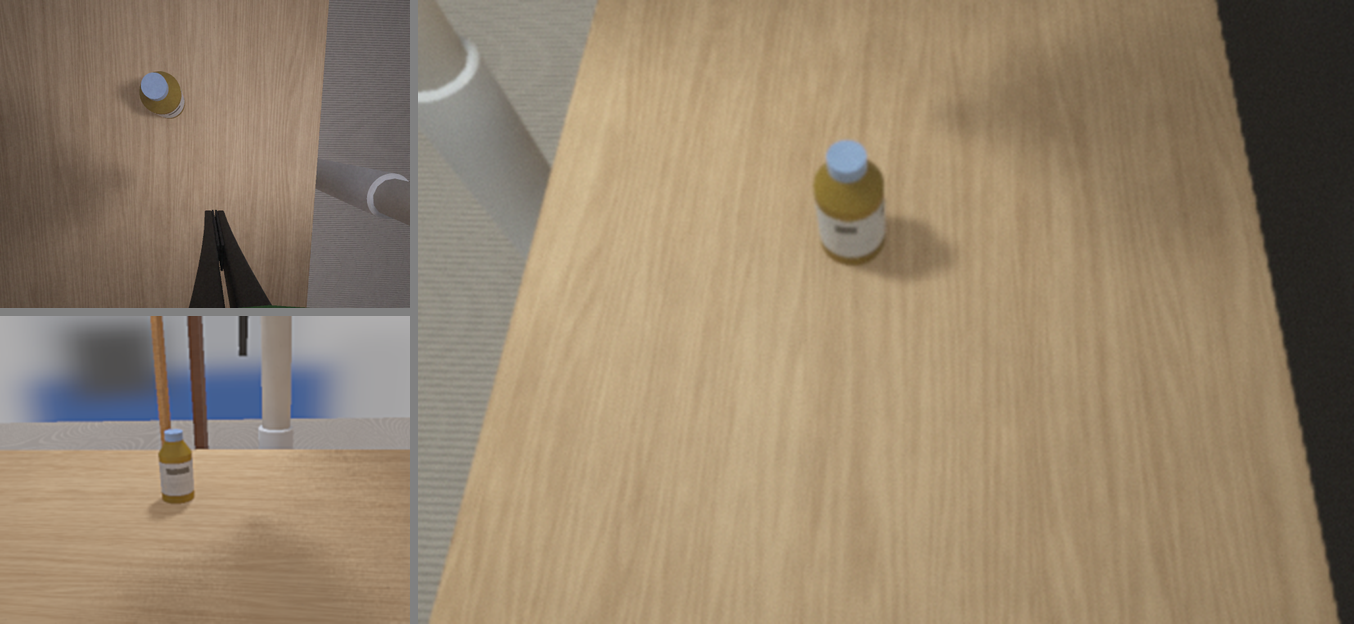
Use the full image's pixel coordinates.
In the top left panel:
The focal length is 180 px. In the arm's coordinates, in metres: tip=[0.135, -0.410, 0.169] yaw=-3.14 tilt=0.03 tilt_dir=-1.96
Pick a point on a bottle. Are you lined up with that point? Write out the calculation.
Bottle: at (162, 94)
Where the gripper would land: (203, 164)
Offset right in the image ≈ -0.053 m
Offset up in the image ≈ 0.100 m
Image right, in the arm's axes = (cos(yaw), sin(yaw)) = (cos(-3.14), sin(-3.14)) = (-1.000, -0.002)
Image up, in the arm's axes = (-sin(yaw), cos(yaw)) = (0.002, -1.000)
Move = offset right · image right + offset up · image up = -0.053 · (-1.000, -0.002) + 0.100 · (0.002, -1.000) = (0.053, -0.100) m
Goal = tip + move = (0.135, -0.410) + (0.053, -0.100) = (0.188, -0.510) m
Length of the move = √(0.053² + (-0.100)²) = 0.113 m
Lined up (within 0.02 m)? 0.113 ≥ 0.02, so no
